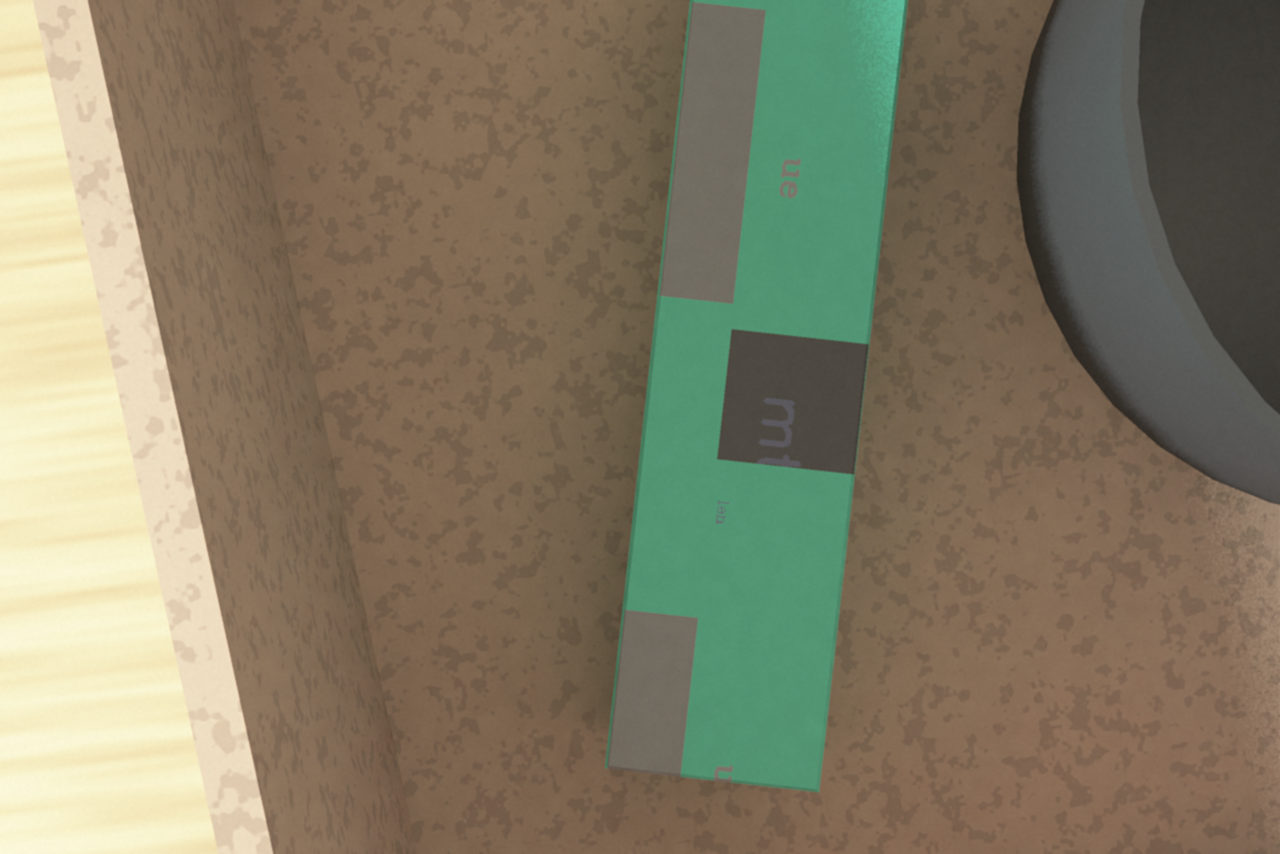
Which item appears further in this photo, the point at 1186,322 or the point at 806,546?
the point at 806,546

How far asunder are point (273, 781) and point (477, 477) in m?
0.12

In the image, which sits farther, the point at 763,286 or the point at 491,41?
the point at 491,41

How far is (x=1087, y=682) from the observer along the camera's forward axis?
38.5cm

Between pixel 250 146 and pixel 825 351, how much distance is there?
135 millimetres

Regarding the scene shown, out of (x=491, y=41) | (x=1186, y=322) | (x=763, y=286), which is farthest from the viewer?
(x=491, y=41)

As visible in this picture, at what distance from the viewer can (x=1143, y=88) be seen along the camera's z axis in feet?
1.24

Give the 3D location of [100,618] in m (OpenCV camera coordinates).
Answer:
(-0.126, 0.045, 0.390)

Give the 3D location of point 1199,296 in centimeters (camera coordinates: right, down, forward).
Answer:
(12.7, -3.0, 37.9)

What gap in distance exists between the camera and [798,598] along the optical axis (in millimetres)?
348

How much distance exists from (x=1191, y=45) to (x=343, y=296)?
20.2 cm

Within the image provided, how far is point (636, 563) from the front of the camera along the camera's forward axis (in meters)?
0.35

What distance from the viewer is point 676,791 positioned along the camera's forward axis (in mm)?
386

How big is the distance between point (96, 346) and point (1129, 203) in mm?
234

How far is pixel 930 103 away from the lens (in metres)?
0.38

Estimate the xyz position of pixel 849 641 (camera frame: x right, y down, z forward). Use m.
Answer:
(0.048, 0.049, 0.385)

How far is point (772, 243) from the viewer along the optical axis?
13.68 inches

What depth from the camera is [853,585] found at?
15.15 inches

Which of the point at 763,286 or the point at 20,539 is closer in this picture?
the point at 763,286

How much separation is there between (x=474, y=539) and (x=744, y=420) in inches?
2.99

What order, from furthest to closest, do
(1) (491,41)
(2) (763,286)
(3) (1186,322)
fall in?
(1) (491,41)
(2) (763,286)
(3) (1186,322)

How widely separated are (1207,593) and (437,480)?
7.05 inches

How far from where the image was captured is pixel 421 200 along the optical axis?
385 millimetres
